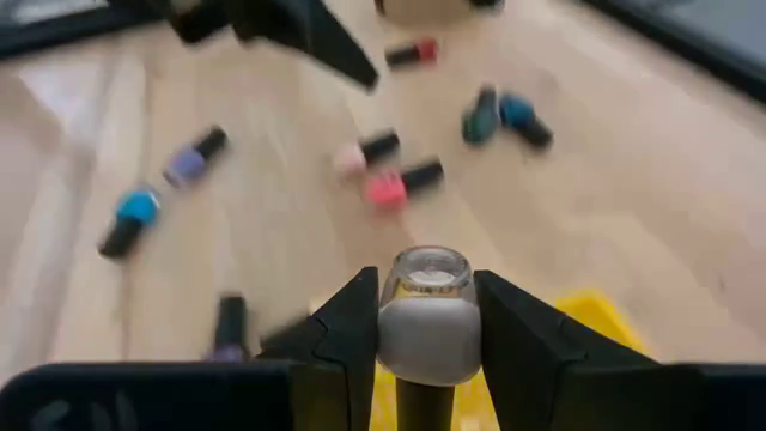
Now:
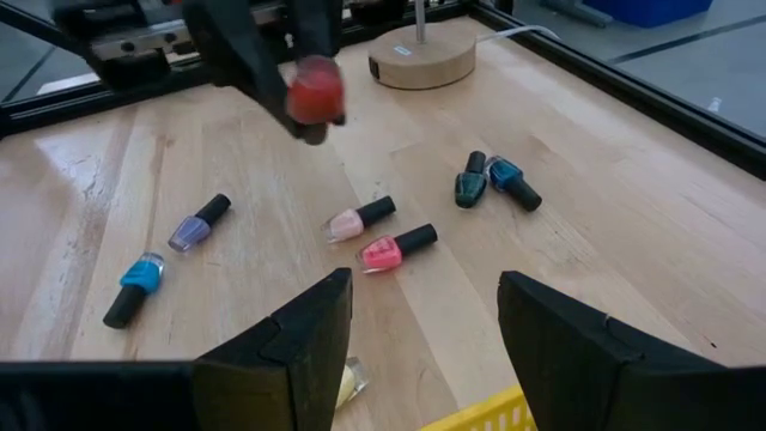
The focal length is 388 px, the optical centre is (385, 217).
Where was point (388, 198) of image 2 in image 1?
[391, 130]
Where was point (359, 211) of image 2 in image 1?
[362, 146]
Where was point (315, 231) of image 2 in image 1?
[316, 165]
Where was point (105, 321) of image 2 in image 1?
[100, 251]
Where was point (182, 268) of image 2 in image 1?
[179, 200]
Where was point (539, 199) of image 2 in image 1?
[549, 135]
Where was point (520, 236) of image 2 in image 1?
[527, 172]
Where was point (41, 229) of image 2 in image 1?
[28, 160]
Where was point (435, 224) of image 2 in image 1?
[441, 160]
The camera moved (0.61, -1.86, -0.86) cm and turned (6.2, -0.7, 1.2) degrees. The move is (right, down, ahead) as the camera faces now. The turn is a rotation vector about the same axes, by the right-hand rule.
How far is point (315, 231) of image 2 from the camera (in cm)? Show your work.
Match in image 1: (316, 165)
Lens distortion: small
Without the rotation = (316, 165) rotated by (-6.2, 0.7, -1.2) degrees = (321, 209)
Parallax in y = 209 - 231 = -22 px
Pixels from centre = 209 - 217 = -8 px
Depth = (focal length · move down - pixels from centre · move ahead) / parallax = (388 · (-1.86) - (-8) · (-0.86)) / (-22) = (-721.68 - 6.88) / (-22) = -728.56 / (-22) = 33.1 cm
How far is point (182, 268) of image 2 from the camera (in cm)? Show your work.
Match in image 1: (179, 200)
Lens distortion: small
Without the rotation = (179, 200) rotated by (-6.2, 0.7, -1.2) degrees = (185, 246)
Parallax in y = 246 - 268 = -22 px
Pixels from centre = 246 - 217 = 29 px
Depth = (focal length · move down - pixels from centre · move ahead) / parallax = (388 · (-1.86) - 29 · (-0.86)) / (-22) = (-721.68 - (-24.94)) / (-22) = -696.74 / (-22) = 31.7 cm
